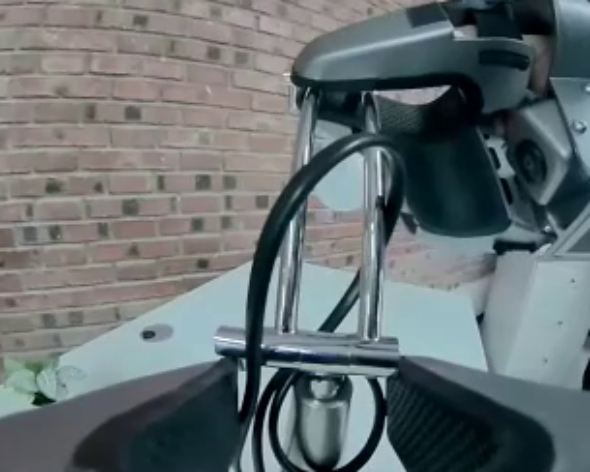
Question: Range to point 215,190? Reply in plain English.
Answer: Point 215,190 sits about 80.9 cm away.

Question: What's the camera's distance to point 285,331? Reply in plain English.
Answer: Depth: 9.8 cm.

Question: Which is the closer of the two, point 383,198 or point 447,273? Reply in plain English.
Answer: The closer one is point 383,198.

